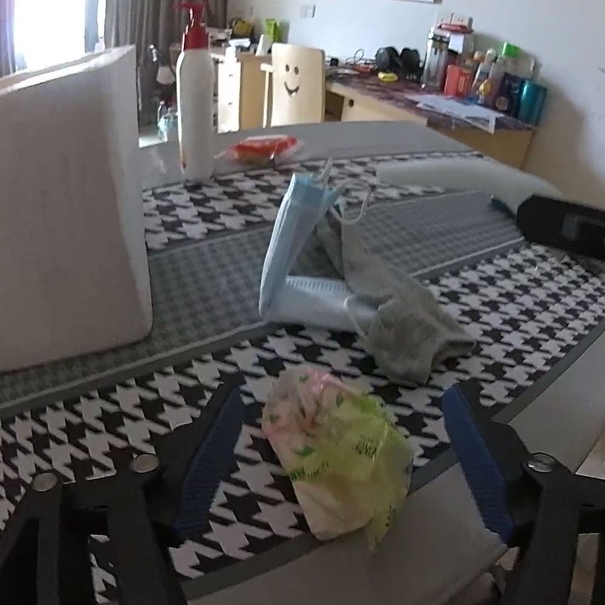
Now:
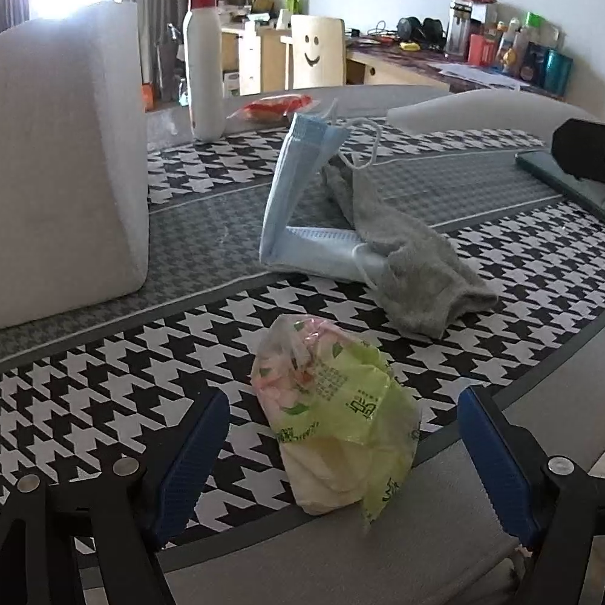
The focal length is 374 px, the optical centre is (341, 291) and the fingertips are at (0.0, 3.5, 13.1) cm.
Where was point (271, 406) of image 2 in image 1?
[282, 449]
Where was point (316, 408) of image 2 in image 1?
[323, 450]
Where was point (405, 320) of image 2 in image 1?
[393, 367]
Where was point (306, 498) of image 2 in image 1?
[318, 526]
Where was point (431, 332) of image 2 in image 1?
[417, 377]
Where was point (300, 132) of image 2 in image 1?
[298, 196]
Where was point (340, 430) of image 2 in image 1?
[347, 469]
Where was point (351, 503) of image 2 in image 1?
[357, 528]
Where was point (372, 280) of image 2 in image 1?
[363, 330]
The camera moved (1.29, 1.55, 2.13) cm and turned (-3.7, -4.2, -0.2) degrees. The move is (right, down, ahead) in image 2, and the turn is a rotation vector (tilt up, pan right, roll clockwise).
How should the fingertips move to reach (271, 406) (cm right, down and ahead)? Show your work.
Match in image 1: (282, 449)
Lens distortion: large, but it has little effect on this depth
With the camera's turn undone = (282, 449) rotated by (3.7, 4.2, 0.2) degrees = (310, 420)
Disparity in x = 310 - 271 = 39 px
Pixels from centre = 310 - 341 = -31 px
Depth = (focal length * move right - pixels from centre * move ahead) / disparity = (374 * 1.29 - (-31) * 2.13) / 39 = (482.46 - (-66.03)) / 39 = 548.49 / 39 = 14.1 cm
Right of the camera ~ -2.8 cm
Down from the camera ~ 4.6 cm
Offset = (right, down, depth) - fingertips = (-2.8, 4.6, 14.1) - (0.0, 3.5, 13.1) = (-2.8, 1.1, 1.0) cm
Is that point where the fingertips would close? maybe
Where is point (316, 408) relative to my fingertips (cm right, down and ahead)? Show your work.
Match in image 1: (323, 450)
Lens distortion: small
With the camera's turn undone = (323, 450) rotated by (3.7, 4.2, 0.2) degrees = (350, 422)
Disparity in x = 350 - 316 = 34 px
Pixels from centre = 350 - 341 = 9 px
Depth = (focal length * move right - pixels from centre * move ahead) / disparity = (374 * 1.29 - 9 * 2.13) / 34 = (482.46 - 19.17) / 34 = 463.29 / 34 = 13.6 cm
Right of the camera ~ -1.0 cm
Down from the camera ~ 4.4 cm
Offset = (right, down, depth) - fingertips = (-1.0, 4.4, 13.6) - (0.0, 3.5, 13.1) = (-1.0, 0.9, 0.5) cm
Is that point where the fingertips would close? maybe
